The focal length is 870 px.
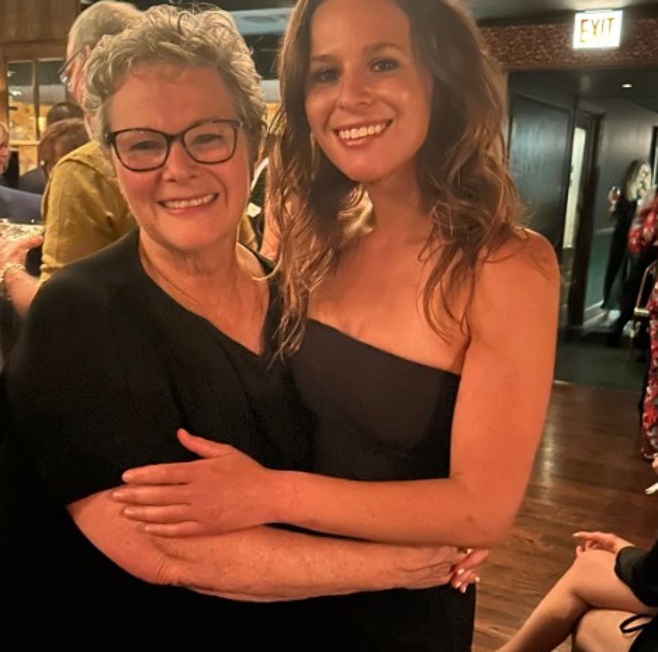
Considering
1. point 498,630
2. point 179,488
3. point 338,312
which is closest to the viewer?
point 179,488

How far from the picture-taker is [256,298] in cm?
111

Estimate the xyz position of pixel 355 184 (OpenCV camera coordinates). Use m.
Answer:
(0.04, -0.20, 1.23)

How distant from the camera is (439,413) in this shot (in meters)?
1.08

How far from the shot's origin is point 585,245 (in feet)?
24.7

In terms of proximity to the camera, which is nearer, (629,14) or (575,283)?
(629,14)

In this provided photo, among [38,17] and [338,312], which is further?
[38,17]

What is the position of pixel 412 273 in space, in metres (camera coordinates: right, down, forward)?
(0.11, -0.07, 1.11)

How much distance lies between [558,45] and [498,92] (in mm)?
5056

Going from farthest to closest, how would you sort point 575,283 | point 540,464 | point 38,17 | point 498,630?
point 575,283
point 38,17
point 540,464
point 498,630

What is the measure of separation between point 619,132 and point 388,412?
8047 mm

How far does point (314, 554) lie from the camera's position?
1003 mm

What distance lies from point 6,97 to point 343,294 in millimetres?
4858

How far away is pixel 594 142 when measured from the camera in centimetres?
774

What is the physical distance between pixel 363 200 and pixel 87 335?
1.53 feet

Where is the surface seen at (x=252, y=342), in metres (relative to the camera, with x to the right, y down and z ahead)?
(-0.09, 0.02, 1.07)

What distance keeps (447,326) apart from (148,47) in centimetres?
47

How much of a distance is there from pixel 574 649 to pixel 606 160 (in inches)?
269

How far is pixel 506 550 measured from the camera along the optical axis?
10.6 ft

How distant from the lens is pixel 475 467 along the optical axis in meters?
1.03

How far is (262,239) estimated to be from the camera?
4.85 feet

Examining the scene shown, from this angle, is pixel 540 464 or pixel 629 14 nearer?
pixel 540 464

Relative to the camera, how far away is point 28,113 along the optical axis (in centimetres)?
540
